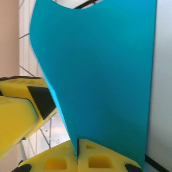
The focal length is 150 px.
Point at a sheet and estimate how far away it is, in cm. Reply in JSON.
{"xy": [104, 68], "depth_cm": 9.1}
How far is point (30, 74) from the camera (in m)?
0.391
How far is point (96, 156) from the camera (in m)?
0.070
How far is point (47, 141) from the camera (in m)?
0.268
